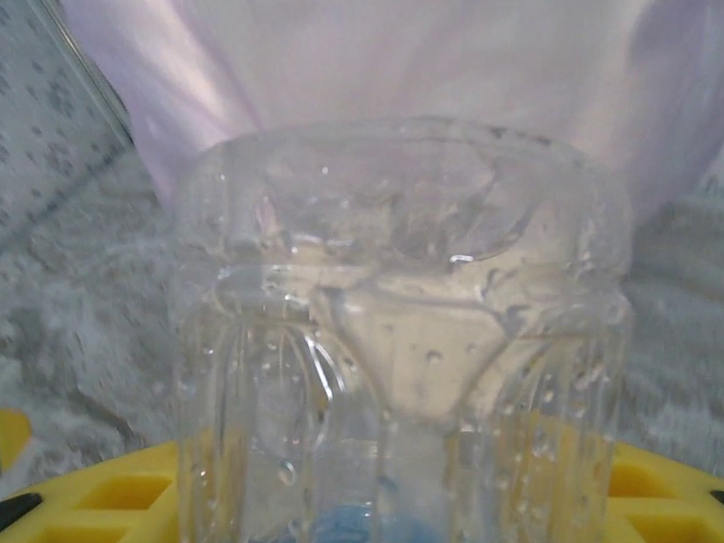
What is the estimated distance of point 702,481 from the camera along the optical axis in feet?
0.210

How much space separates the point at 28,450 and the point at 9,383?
0.091 m

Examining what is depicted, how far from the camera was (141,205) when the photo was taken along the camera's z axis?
1.987 ft

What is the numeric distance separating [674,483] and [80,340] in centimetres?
51.7

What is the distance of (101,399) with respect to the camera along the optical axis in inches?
16.09

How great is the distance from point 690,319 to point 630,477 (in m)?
0.353

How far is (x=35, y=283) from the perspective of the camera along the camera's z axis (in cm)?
53.8

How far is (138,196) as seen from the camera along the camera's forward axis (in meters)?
0.621

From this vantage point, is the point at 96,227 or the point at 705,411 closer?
the point at 705,411

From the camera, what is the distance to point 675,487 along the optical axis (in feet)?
0.205

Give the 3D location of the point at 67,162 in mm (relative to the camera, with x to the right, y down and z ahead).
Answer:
(-447, -165, 694)

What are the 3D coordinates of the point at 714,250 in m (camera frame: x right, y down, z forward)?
(0.300, -0.017, 0.384)

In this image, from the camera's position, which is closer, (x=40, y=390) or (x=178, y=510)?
(x=178, y=510)

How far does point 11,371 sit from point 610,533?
0.552 m

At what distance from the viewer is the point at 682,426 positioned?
299mm

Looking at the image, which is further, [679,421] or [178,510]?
[679,421]

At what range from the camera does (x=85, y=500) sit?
2.46 inches

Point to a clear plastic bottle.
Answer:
(401, 341)

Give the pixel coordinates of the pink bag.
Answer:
(401, 58)
